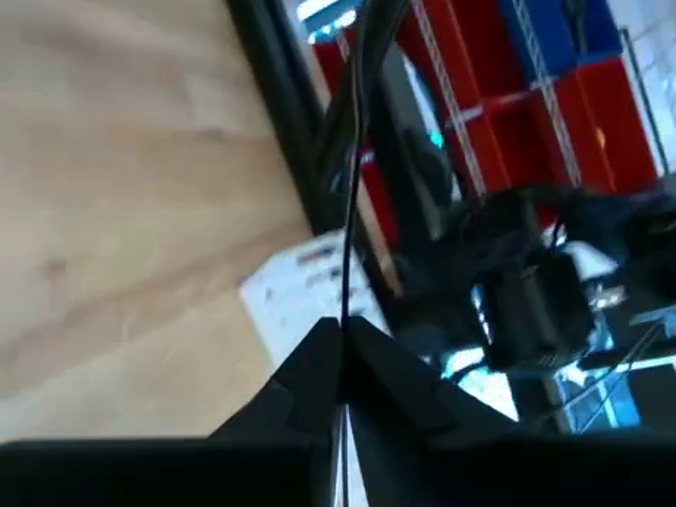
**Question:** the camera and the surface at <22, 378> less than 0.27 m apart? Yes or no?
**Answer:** yes

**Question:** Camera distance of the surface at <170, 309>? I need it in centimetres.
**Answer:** 18.6 cm

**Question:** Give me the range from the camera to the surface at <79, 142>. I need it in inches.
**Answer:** 6.6 in

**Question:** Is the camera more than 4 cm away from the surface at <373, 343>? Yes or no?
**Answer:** yes

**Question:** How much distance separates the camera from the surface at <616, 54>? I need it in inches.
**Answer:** 53.5 in

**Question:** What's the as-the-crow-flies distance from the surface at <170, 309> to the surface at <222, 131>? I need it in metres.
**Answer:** 0.126 m

